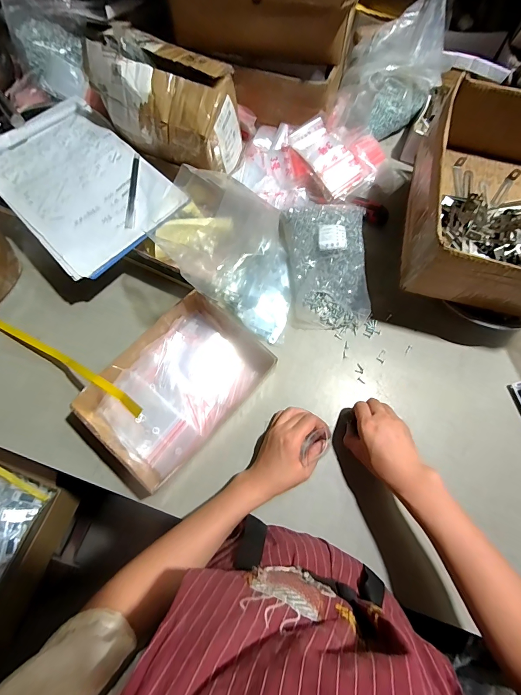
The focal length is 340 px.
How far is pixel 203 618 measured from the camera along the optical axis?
0.269 m

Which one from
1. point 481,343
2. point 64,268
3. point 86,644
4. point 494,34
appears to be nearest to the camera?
point 86,644

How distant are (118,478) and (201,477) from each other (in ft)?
0.413

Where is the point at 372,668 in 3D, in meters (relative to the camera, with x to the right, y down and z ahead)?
(0.073, 0.209, 0.220)

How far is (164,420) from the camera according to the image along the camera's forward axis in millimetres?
514

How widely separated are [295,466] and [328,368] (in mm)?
175

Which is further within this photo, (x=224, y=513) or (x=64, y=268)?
(x=64, y=268)

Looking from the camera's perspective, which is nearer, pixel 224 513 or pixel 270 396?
pixel 224 513

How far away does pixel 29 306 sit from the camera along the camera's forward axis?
58.7 cm

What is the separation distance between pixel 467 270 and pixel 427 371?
7.63 inches

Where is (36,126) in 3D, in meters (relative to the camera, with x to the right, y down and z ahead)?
(-0.384, -0.379, 0.582)

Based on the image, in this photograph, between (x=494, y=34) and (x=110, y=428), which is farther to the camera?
(x=494, y=34)

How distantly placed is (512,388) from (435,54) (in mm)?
608

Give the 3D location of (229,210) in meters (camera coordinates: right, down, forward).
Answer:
(-0.048, -0.216, 0.531)

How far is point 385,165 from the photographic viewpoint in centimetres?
66.7

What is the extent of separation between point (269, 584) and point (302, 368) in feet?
1.054

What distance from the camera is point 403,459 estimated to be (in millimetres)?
436

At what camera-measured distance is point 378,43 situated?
24.73 inches

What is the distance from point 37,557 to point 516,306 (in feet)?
3.094

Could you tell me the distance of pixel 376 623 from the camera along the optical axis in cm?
28.6

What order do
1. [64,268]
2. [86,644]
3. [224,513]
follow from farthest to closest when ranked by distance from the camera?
[64,268] → [224,513] → [86,644]

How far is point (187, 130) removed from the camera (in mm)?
527

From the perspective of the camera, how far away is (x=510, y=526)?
52.3cm
